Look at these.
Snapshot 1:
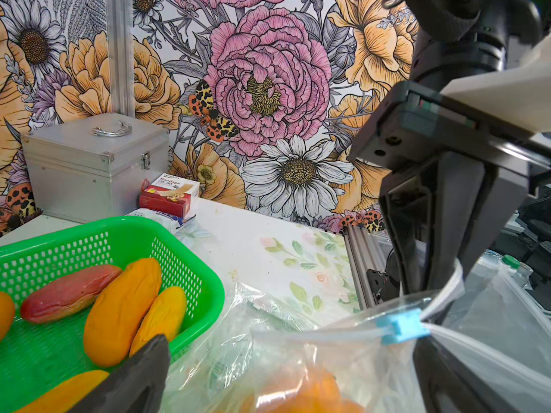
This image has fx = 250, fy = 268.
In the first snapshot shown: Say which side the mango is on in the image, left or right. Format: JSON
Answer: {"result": "left"}
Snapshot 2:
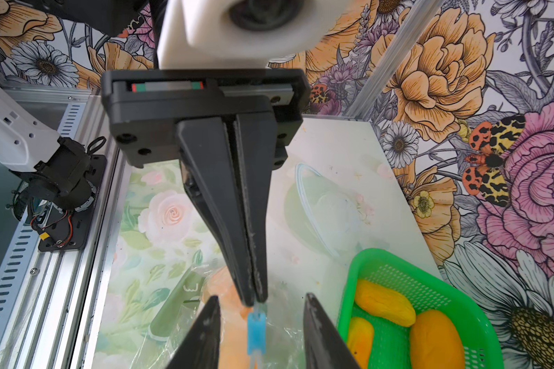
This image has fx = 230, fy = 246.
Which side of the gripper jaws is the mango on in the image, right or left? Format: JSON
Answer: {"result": "right"}
